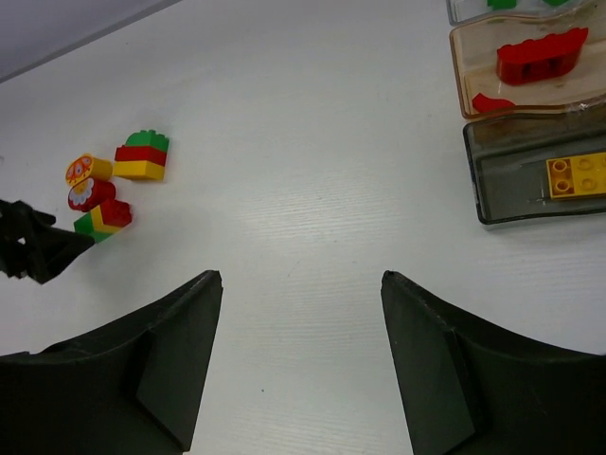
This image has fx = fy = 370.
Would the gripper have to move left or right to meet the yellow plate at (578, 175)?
right

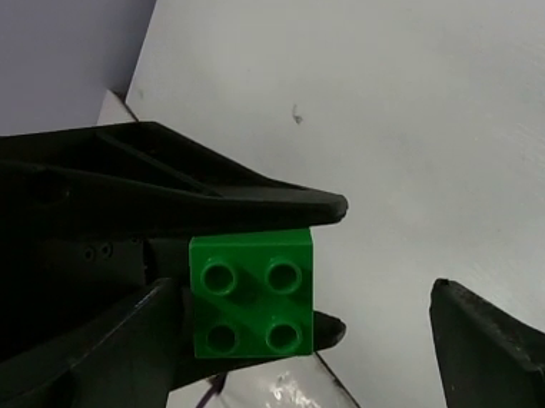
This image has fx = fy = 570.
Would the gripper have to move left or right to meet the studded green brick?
left

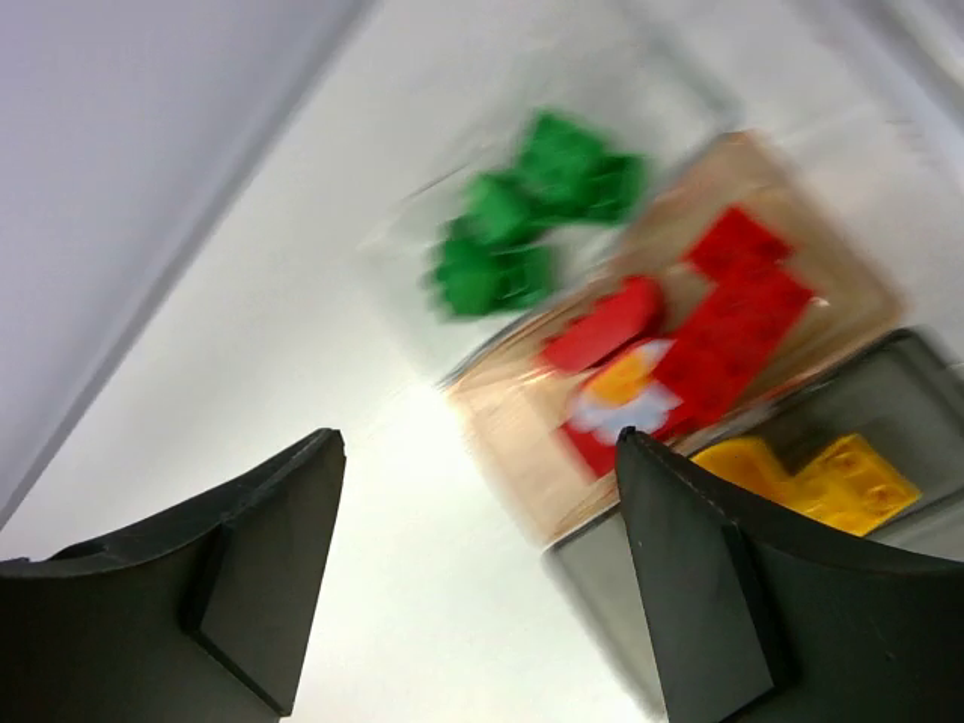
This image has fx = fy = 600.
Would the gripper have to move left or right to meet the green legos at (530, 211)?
right

